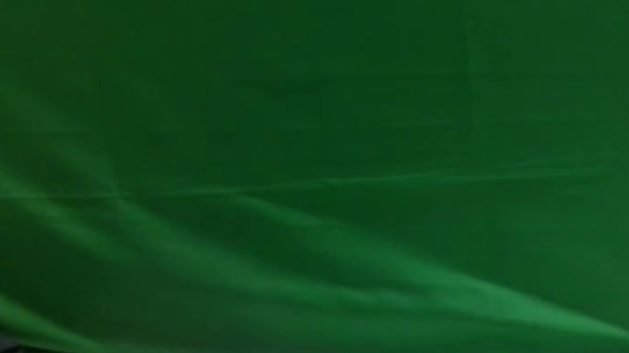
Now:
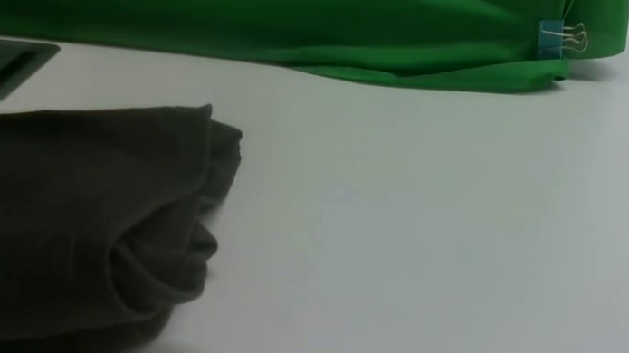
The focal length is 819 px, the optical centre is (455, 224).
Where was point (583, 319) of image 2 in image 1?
out of view
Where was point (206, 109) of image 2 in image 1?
out of view
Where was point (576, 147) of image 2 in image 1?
out of view
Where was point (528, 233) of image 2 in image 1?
out of view
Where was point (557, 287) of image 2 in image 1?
out of view
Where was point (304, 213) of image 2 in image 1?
out of view
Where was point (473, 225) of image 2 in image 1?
out of view
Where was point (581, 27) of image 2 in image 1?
out of view
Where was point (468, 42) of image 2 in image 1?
out of view
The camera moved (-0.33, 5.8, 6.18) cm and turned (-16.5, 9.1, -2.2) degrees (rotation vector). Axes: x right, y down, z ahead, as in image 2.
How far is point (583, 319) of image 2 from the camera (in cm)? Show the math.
Match in image 1: out of view, so can't triangulate
Estimated depth: about 41.1 cm
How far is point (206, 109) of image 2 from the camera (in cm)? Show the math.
Match in image 1: out of view, so can't triangulate
Estimated depth: about 49.0 cm
